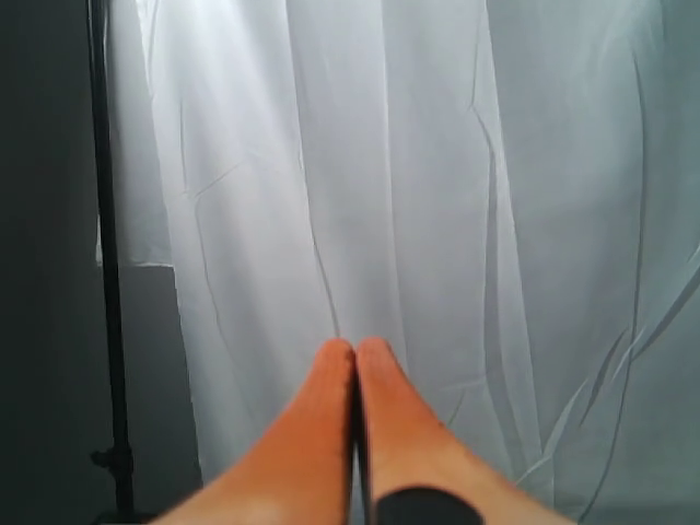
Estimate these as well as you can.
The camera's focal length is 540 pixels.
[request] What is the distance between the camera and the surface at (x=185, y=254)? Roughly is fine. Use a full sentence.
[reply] The surface at (x=185, y=254) sits 699mm from the camera.
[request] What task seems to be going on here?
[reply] No clear task is visible
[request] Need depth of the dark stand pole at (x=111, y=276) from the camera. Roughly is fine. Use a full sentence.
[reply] The estimated depth of the dark stand pole at (x=111, y=276) from the camera is 713mm.
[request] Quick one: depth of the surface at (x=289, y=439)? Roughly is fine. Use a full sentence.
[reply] The camera is separated from the surface at (x=289, y=439) by 78mm.
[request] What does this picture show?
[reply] Orange gripper fingers point toward a wrinkled, pale hanging sheet, with a thin black pole standing on the left against a dark grey background.
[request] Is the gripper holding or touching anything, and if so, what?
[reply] The gripper doesn't appear to be holding or touching anything.
